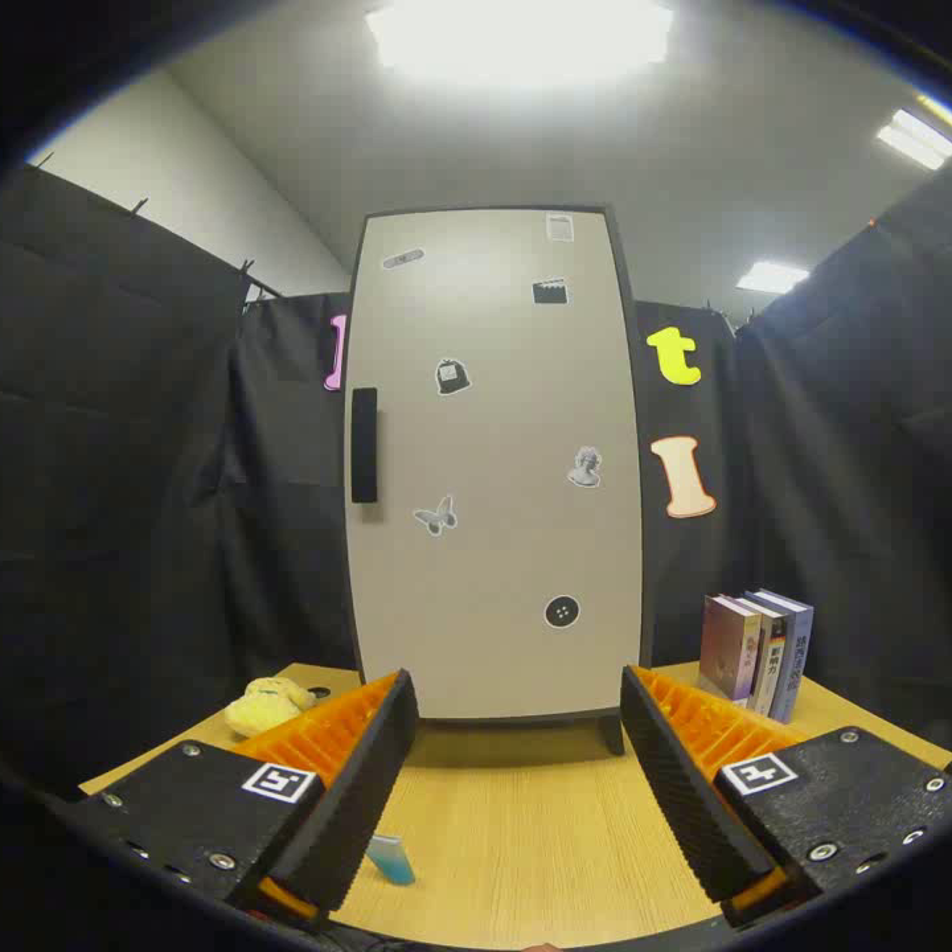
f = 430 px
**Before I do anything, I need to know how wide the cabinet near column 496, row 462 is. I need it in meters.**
About 0.351 meters.

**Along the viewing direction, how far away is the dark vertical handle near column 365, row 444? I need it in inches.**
About 19.3 inches.

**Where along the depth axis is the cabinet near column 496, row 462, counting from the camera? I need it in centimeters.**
About 50.3 centimeters.

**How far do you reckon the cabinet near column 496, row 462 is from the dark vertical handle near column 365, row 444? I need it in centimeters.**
About 15.9 centimeters.

